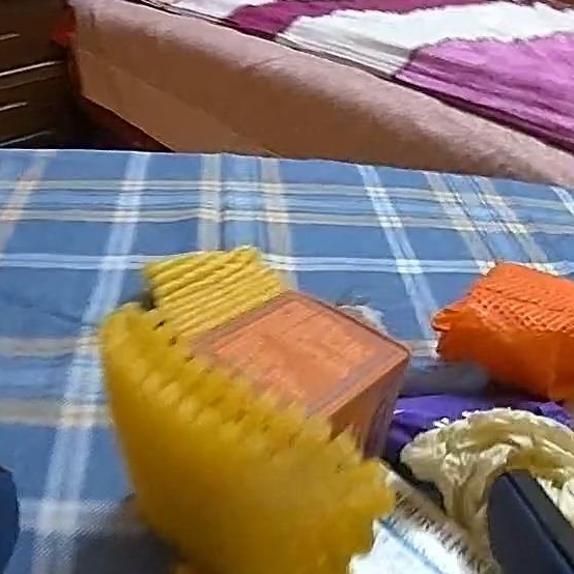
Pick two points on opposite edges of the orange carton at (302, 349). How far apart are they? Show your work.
Actual span ≈ 4.8 cm
Edges: (246, 315), (393, 405)
Apparent span = √((393 − 246)² + (405 − 315)²) = 172 px
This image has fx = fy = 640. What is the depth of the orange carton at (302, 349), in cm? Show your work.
Distance from the camera = focal length × actual span ÷ apparent span = 640 × 4.8 ÷ 172 = 17.9 cm
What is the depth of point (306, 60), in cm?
107.7
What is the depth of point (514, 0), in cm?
186.1
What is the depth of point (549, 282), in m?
0.246
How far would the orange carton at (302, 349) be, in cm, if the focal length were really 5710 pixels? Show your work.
Distance from the camera = focal length × actual span ÷ apparent span = 5710 × 4.8 ÷ 172 = 159.3 cm
